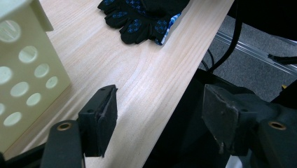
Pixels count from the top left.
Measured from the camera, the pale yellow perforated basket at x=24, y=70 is 8.1 cm away.
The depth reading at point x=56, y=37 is 15.1 cm.
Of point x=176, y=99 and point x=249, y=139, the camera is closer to point x=249, y=139.
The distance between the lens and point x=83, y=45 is 15.1 cm.
